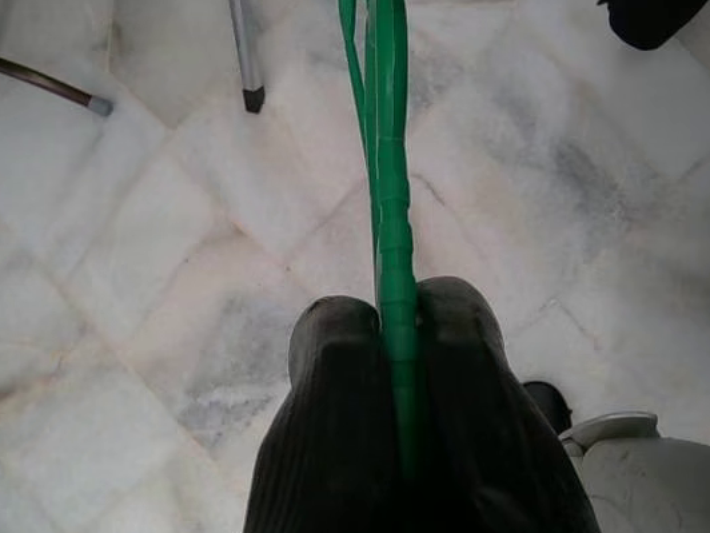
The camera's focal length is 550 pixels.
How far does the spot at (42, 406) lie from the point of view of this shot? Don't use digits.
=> Seventy-eight centimetres.
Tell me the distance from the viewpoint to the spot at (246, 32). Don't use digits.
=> Sixty-nine centimetres.
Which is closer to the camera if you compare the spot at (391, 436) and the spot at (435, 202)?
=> The spot at (391, 436).
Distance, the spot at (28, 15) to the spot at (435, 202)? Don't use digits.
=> Seventy-seven centimetres.
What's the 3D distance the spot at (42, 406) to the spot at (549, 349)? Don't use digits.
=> Seventy centimetres.
